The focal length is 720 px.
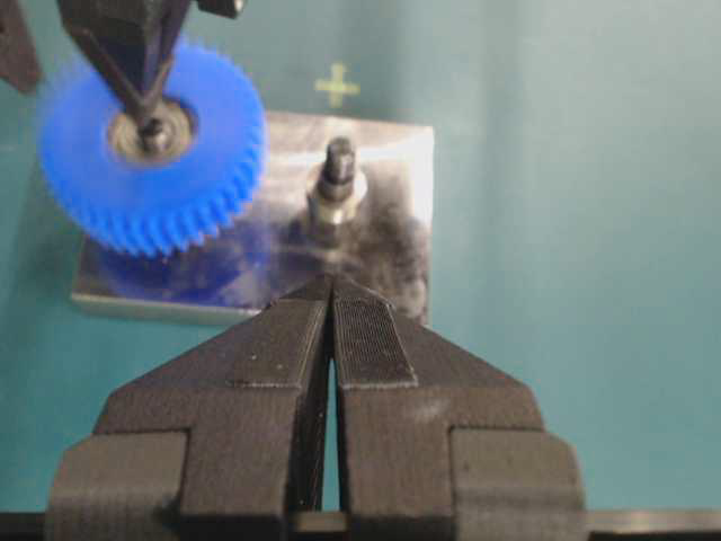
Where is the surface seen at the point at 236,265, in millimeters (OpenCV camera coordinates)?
(-47, 0, 299)

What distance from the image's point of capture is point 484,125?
362 mm

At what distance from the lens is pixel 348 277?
0.991 ft

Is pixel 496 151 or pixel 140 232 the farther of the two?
pixel 496 151

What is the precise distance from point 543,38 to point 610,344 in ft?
0.56

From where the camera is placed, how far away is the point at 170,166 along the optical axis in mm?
257

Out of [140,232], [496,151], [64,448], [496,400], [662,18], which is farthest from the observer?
[662,18]

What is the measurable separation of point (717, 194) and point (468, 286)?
14.2cm

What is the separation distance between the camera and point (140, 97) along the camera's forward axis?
22.1 centimetres

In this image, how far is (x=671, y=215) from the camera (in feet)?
1.16

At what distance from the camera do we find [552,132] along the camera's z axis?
0.36 m

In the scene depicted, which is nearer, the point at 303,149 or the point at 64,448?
the point at 64,448

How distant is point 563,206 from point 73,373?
0.778 ft

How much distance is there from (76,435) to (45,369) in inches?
1.24

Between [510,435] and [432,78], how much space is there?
1.039ft

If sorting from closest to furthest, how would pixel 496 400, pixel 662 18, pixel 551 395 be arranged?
pixel 496 400
pixel 551 395
pixel 662 18

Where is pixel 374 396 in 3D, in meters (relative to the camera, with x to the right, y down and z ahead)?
(0.003, 0.015, 0.082)

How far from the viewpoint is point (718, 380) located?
322mm

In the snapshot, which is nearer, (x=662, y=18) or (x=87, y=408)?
(x=87, y=408)

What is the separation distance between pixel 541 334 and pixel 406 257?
0.238ft

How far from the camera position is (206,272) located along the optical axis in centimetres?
29.7

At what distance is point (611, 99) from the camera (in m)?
0.38

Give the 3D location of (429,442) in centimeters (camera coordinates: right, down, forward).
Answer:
(0.9, 1.9, 7.6)
